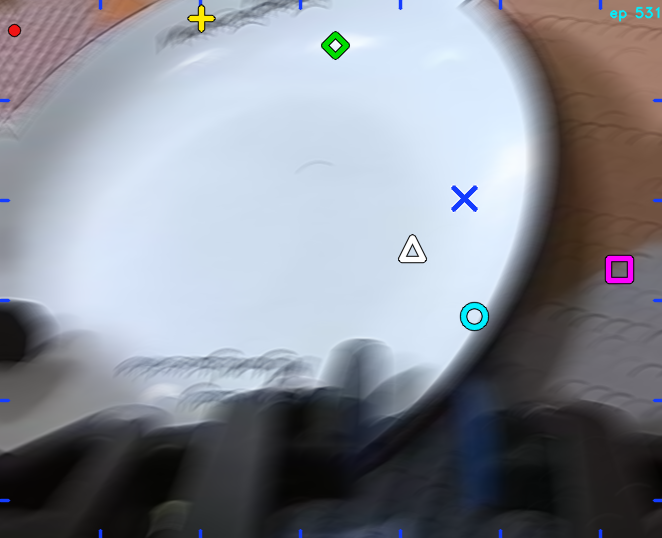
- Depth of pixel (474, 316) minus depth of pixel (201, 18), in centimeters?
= -8
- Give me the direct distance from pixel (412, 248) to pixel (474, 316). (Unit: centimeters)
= 3
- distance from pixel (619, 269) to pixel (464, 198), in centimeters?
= 6
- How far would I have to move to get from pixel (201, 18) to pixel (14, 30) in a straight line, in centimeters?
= 26
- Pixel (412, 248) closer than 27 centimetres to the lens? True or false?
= true
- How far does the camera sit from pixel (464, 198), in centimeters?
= 19
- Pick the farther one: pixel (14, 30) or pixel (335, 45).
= pixel (14, 30)
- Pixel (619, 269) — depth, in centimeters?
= 21
